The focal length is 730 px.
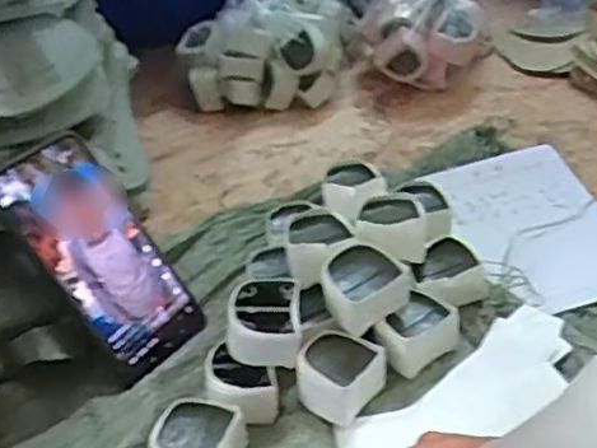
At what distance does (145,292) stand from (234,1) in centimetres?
42.3

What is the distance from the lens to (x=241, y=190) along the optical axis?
0.664m

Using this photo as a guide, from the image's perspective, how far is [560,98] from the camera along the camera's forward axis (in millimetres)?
744

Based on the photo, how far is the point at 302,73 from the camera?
76.3cm

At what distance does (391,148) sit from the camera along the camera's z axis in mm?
699

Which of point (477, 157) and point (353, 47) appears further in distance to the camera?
point (353, 47)

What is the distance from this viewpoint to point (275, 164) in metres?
0.695

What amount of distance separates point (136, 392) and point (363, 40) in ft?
1.649

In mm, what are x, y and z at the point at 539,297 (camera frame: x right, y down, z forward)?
(163, 50, 495)

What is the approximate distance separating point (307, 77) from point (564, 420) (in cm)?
51.8

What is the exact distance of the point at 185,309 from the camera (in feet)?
1.678

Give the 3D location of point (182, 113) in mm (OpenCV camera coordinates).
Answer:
(-126, -119, 795)

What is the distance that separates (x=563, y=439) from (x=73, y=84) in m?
0.386

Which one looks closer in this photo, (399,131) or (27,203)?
(27,203)

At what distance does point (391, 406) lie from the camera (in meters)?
0.448

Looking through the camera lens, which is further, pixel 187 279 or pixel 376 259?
pixel 187 279

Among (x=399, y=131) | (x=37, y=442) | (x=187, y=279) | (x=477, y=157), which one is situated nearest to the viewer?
(x=37, y=442)

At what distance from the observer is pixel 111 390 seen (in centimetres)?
47.1

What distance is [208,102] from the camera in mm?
790

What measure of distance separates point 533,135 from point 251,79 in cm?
29.1

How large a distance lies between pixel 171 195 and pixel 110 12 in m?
0.426

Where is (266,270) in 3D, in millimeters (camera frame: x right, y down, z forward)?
(-23, 33, 523)

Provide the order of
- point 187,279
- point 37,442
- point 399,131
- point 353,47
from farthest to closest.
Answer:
point 353,47 > point 399,131 > point 187,279 > point 37,442
